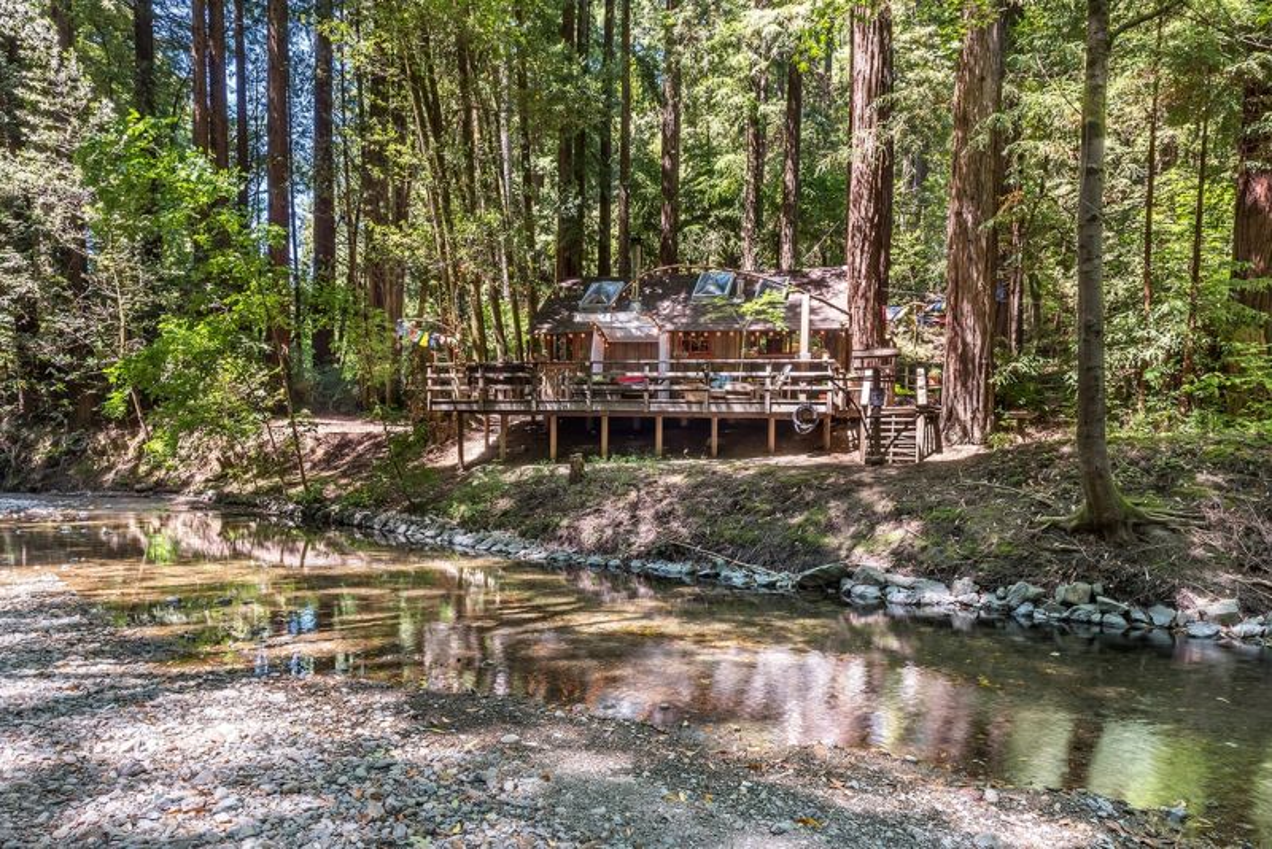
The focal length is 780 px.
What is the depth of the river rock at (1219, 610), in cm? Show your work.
Edge pixels: (1199, 614), (1240, 610)
Actual span ≈ 39.7 cm
Span in pixels = √((1240 − 1199)² + (614 − 610)²) = 41 px
Distance = focal length × actual span ÷ span in pixels = 780 × 39.7 ÷ 41 = 755.3 cm
